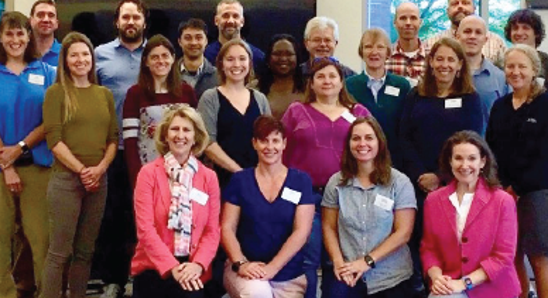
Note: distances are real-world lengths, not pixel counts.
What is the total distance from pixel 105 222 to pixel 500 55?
2193 mm

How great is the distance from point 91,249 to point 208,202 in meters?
0.67

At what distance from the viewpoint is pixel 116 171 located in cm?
450

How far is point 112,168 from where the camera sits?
4.48 m

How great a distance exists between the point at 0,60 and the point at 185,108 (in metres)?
1.02

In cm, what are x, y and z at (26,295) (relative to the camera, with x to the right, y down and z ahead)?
(-130, 77, 462)

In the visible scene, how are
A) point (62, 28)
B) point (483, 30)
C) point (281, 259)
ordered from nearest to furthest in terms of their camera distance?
point (281, 259), point (483, 30), point (62, 28)

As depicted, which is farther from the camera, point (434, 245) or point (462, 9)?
point (462, 9)

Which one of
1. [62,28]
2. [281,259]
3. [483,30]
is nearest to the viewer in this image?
[281,259]

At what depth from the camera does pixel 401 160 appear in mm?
4006

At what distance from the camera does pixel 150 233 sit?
3401 millimetres

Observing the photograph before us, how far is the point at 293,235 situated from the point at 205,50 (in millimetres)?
1501

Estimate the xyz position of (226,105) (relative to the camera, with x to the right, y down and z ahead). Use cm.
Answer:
(-20, -19, 386)

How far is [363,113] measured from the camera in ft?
12.7

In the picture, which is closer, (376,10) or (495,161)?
(495,161)

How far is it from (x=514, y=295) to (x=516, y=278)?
0.07 metres

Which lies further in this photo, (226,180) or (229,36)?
(229,36)

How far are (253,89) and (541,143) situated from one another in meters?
1.23

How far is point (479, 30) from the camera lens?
4.25 meters

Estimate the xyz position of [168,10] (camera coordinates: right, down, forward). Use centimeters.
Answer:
(-68, -90, 585)

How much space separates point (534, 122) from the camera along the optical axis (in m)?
3.84

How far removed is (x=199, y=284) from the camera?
332 centimetres

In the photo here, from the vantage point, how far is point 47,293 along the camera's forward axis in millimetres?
3757
